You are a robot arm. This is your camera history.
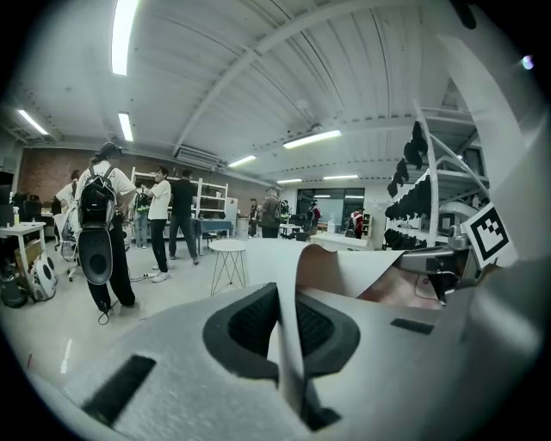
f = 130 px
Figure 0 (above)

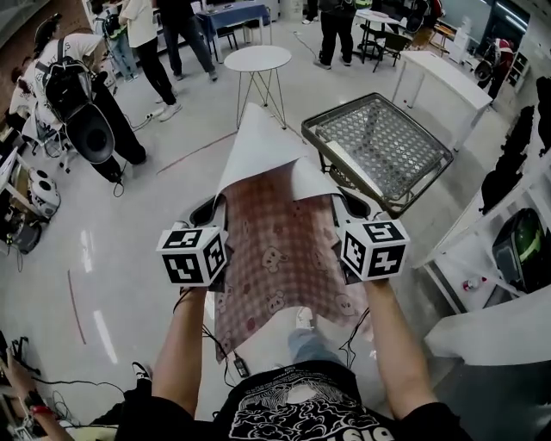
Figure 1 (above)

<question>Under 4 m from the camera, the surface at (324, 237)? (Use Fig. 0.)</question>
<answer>Yes</answer>
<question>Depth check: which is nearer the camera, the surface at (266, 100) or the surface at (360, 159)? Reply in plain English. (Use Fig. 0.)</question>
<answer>It's the surface at (266, 100).</answer>
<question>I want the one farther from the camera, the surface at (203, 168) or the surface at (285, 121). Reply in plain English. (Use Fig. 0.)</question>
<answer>It would be the surface at (203, 168).</answer>
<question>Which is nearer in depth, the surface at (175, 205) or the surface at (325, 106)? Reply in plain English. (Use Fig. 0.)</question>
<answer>It's the surface at (325, 106).</answer>
